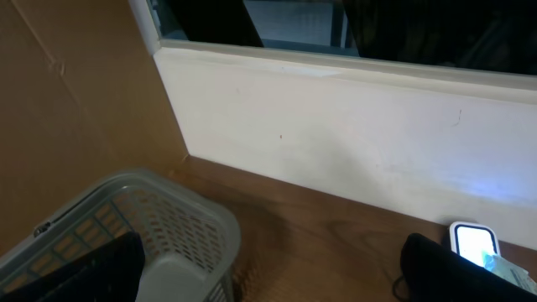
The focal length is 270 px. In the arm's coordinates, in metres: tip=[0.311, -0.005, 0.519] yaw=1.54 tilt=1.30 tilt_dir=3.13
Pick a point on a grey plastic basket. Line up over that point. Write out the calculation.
Grey plastic basket: pixel (187, 227)
Where the gripper would land: below the image
Error right in the image ≈ -0.170 m
Error up in the image ≈ 0.233 m
Image right, in the arm's axes = (cos(yaw), sin(yaw)) = (cos(1.54), sin(1.54)) = (0.031, 1.000)
Image up, in the arm's axes = (-sin(yaw), cos(yaw)) = (-1.000, 0.031)
Move = error right × image right + error up × image up = -0.170 × (0.031, 1.000) + 0.233 × (-1.000, 0.031) = (-0.238, -0.163) m
Target = tip + move = (0.311, -0.005) + (-0.238, -0.163) = (0.073, -0.168) m
Distance to move = √((-0.238)² + (-0.163)²) = 0.288 m
Lined up to begin with (within 0.02 m)? 0.288 ≥ 0.02, so no
